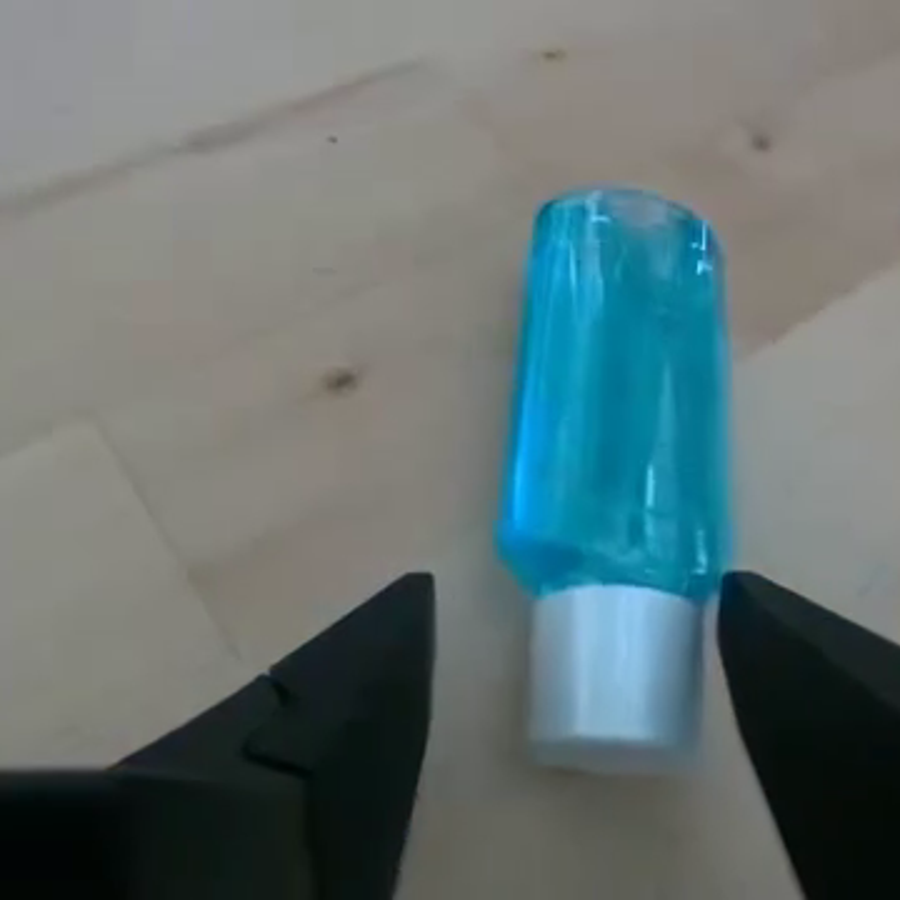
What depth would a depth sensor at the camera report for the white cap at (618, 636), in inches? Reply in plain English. Estimated at 3.9 inches.
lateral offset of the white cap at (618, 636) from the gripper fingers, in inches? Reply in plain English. Close to 0.2 inches right.
